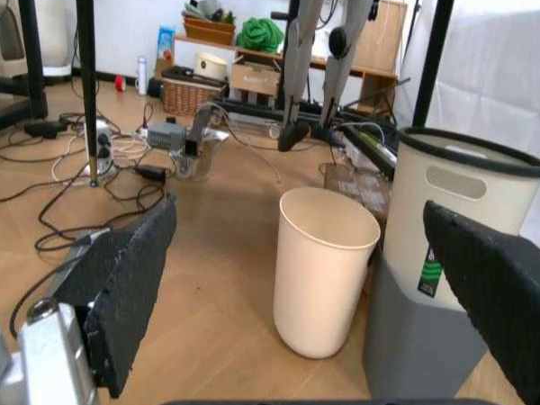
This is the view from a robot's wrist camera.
Query: Find the depth of point x=508, y=300.
A: 79mm
B: 40mm
Result: A
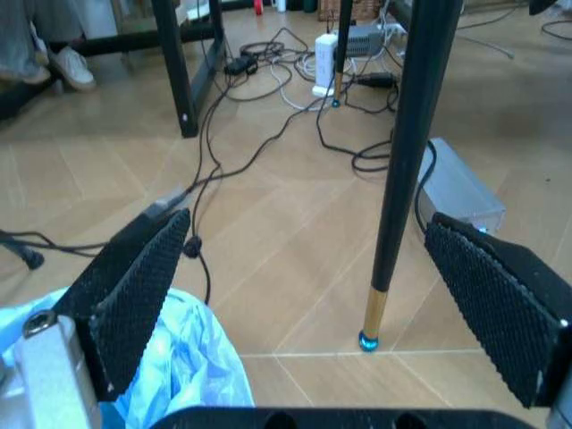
Query: Find the depth of point x=486, y=387.
A: 428mm
B: 123mm
C: 66mm
D: 229mm
Result: A
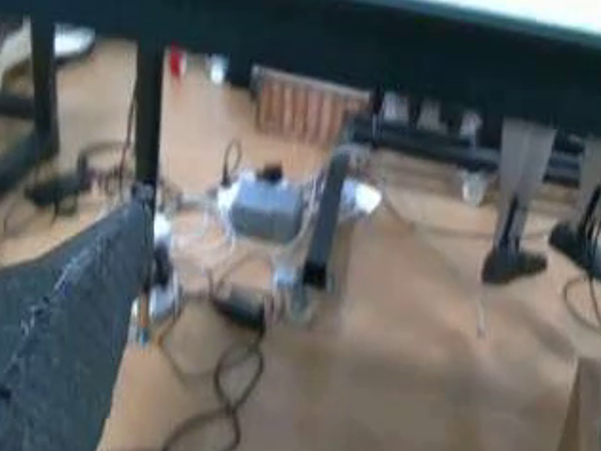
Query: Find the depth of point x=16, y=172.
A: 828mm
B: 8320mm
C: 3856mm
D: 1787mm
Result: D
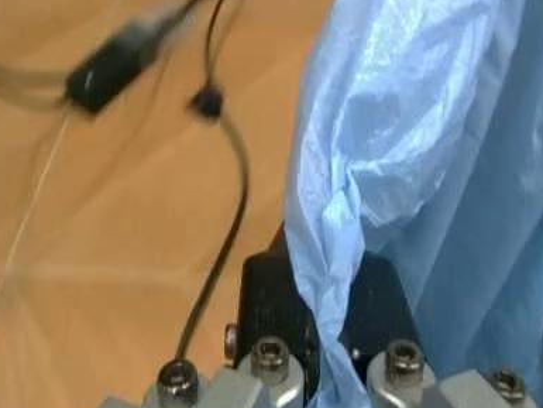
Query: Find the depth of point x=16, y=257.
A: 320mm
B: 507mm
Result: B
